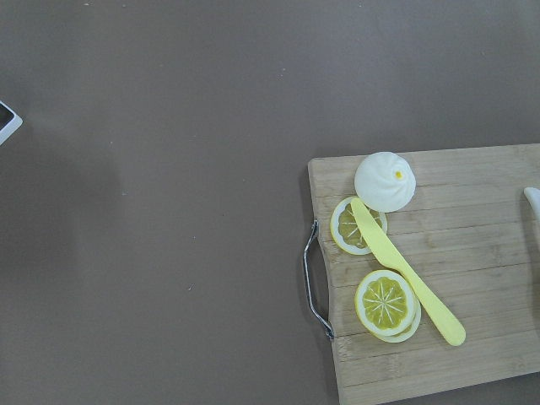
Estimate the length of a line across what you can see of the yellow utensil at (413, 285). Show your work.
Physical span: about 16.6 cm
Endpoints: (351, 209), (461, 343)
Apparent span = sqrt((461 - 351)^2 + (343 - 209)^2) = 173 px
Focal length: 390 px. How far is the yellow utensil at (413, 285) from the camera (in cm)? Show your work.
Distance from the camera = focal length * physical span / apparent span = 390 * 16.6 / 173 = 37.4 cm
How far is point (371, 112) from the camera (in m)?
0.434
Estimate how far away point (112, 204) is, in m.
0.369
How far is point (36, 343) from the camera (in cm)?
33.5
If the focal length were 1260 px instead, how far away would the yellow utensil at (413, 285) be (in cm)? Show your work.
Distance from the camera = focal length * physical span / apparent span = 1260 * 16.6 / 173 = 120.9 cm
